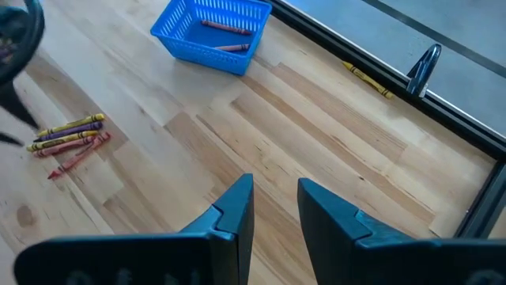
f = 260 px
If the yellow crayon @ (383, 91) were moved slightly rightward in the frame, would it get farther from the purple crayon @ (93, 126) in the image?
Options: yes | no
yes
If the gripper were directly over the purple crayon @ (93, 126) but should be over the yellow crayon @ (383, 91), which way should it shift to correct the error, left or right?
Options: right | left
right
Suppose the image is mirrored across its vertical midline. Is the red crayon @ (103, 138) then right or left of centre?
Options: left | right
right
